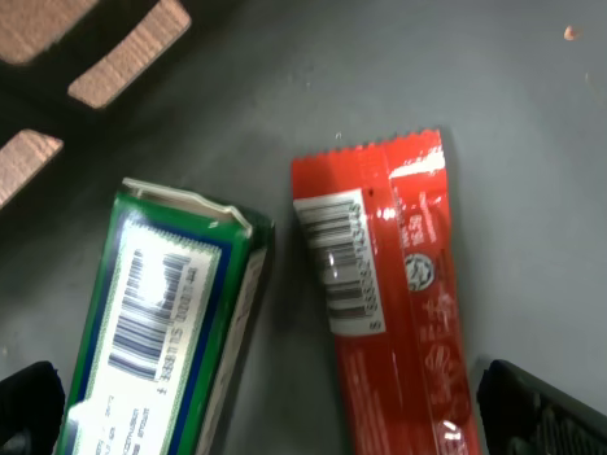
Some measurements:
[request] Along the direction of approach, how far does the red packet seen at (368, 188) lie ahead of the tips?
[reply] 2.0 centimeters.
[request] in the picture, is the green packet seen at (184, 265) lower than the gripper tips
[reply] No.
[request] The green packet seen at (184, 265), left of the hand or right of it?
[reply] Left.
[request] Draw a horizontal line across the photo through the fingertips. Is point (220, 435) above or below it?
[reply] Below.
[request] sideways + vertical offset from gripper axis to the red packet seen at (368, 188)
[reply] Right: 2.3 centimeters, up: 3.9 centimeters.
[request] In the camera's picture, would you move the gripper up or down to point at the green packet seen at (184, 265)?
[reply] Up.
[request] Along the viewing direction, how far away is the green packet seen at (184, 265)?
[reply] 7.6 centimeters.
